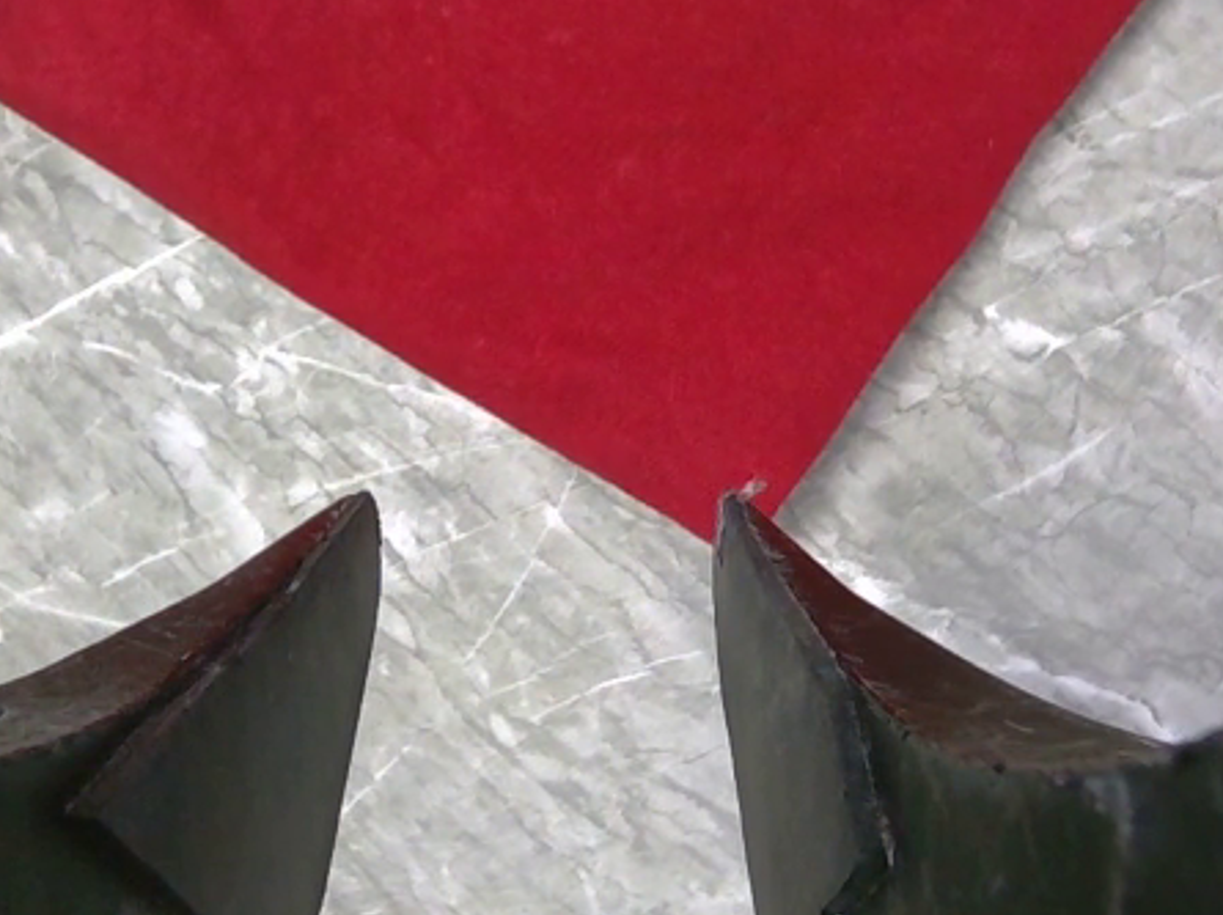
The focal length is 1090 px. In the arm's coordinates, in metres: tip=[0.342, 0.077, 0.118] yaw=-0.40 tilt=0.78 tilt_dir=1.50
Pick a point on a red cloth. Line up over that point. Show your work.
Red cloth: at (608, 67)
Spot straight below the gripper: (694, 411)
Offset right in the image ≈ -0.021 m
Offset up in the image ≈ 0.075 m
Image right, in the arm's axes = (cos(yaw), sin(yaw)) = (cos(-0.40), sin(-0.40)) = (0.921, -0.389)
Image up, in the arm's axes = (-sin(yaw), cos(yaw)) = (0.389, 0.921)
Move = offset right × image right + offset up × image up = -0.021 × (0.921, -0.389) + 0.075 × (0.389, 0.921) = (0.010, 0.077) m
New position = tip + move = (0.342, 0.077) + (0.010, 0.077) = (0.352, 0.154) m
Distance to move = √(0.010² + 0.077²) = 0.078 m
Lined up before moving (within 0.02 m)? 0.078 ≥ 0.02, so no
